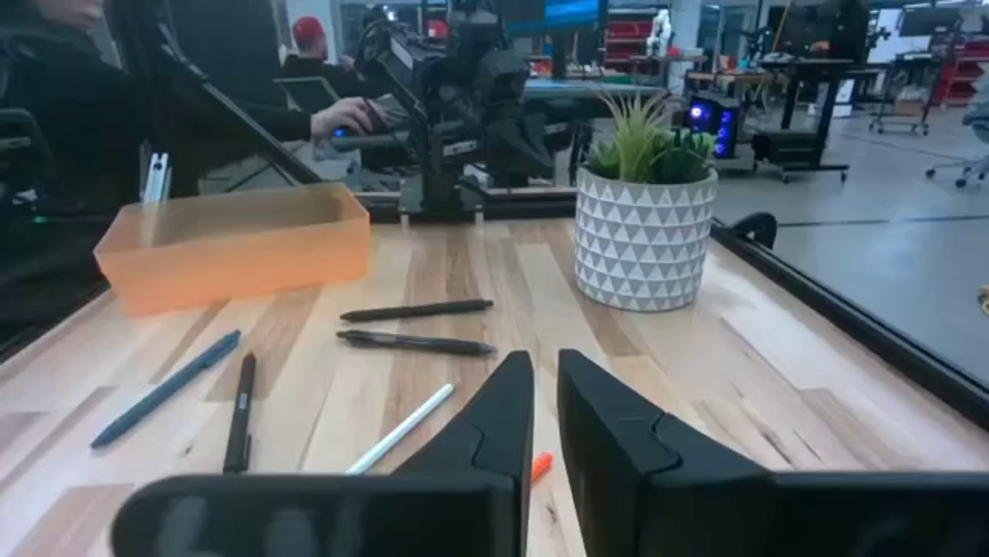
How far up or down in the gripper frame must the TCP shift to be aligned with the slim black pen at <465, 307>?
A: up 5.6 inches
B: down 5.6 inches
B
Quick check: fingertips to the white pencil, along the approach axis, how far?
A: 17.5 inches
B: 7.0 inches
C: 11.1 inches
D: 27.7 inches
B
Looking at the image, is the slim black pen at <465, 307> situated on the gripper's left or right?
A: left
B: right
A
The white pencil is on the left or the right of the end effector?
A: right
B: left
B
